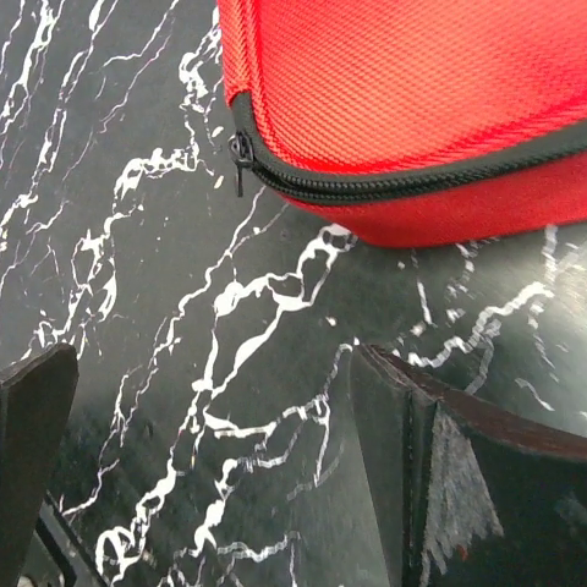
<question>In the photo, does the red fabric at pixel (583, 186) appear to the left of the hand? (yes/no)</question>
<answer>no</answer>
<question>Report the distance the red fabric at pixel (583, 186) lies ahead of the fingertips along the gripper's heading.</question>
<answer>The along-axis distance from the fingertips to the red fabric at pixel (583, 186) works out to 0.9 inches.</answer>
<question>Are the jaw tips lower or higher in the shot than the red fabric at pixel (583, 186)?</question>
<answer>The jaw tips are lower in the shot.</answer>
